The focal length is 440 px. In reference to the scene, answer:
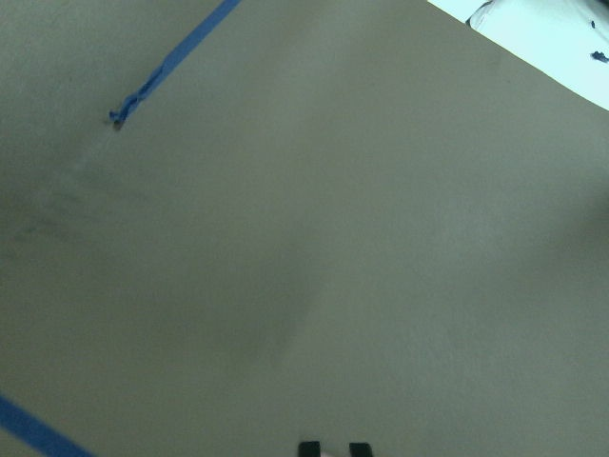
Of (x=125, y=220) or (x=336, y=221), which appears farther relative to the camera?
(x=336, y=221)

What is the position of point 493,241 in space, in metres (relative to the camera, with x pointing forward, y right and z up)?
(0.303, 0.129, -0.007)

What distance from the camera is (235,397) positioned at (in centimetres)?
22.6

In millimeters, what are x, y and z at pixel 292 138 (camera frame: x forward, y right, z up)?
(297, -8, 62)

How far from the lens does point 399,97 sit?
334 mm

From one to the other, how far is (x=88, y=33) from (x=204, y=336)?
214mm

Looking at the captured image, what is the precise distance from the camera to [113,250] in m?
0.240

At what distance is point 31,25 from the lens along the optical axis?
0.283 meters

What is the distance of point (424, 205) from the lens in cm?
30.1

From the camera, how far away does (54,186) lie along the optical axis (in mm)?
247

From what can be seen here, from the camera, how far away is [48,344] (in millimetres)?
216

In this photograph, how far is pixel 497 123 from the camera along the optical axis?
34.7cm

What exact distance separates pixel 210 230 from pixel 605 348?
0.874 feet

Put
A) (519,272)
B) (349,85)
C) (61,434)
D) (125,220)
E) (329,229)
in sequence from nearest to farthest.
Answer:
(61,434)
(125,220)
(329,229)
(519,272)
(349,85)

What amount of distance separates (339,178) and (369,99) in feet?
0.244

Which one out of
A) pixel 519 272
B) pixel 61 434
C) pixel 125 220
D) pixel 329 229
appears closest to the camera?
pixel 61 434

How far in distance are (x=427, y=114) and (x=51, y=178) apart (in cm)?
25.6

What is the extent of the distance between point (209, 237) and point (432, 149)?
6.82 inches

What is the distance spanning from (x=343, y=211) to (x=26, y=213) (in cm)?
18.1

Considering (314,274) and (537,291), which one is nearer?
(314,274)

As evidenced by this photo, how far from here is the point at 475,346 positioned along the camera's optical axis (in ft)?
0.882

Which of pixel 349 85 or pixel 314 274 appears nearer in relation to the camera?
pixel 314 274

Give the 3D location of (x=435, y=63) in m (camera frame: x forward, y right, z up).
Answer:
(0.357, 0.105, 0.135)
